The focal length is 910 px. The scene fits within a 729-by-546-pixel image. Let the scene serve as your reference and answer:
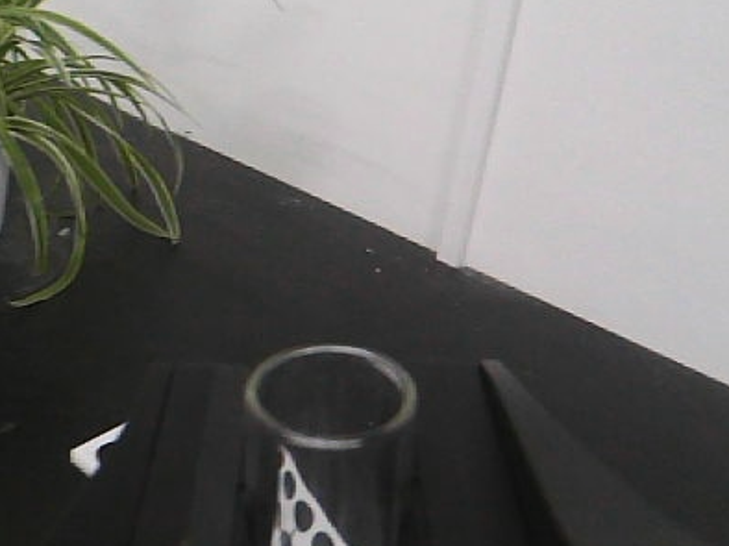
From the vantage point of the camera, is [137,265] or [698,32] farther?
[137,265]

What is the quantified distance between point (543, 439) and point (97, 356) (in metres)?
0.68

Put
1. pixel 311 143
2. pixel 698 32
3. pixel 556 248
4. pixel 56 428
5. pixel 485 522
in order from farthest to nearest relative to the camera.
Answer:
pixel 311 143 > pixel 556 248 > pixel 698 32 > pixel 56 428 > pixel 485 522

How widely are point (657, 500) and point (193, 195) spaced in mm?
574

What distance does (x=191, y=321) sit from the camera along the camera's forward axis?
0.80 m

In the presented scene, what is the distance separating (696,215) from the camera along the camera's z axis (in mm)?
816

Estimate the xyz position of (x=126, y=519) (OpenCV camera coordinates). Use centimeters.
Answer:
(-2.3, 2.3, 9.0)

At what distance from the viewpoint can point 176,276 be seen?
0.86 metres

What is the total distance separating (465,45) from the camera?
0.89m

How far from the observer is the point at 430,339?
0.84 meters

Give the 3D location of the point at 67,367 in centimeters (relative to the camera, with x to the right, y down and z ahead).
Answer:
(-23.1, 7.3, 71.4)

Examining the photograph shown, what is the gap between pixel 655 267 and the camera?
85.4cm

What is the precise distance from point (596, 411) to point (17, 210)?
58.8 centimetres

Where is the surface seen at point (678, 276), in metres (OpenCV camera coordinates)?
(0.281, 0.002, 0.846)

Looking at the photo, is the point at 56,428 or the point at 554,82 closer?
the point at 56,428

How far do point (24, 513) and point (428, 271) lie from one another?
48.5 centimetres

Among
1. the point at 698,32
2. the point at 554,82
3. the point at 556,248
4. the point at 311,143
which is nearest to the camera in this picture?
the point at 698,32

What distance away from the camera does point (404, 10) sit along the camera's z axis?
0.91 metres

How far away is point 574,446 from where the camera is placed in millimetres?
97

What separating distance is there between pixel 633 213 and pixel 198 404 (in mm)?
787

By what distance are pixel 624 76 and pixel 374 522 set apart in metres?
0.77

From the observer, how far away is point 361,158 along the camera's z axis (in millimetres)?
1009
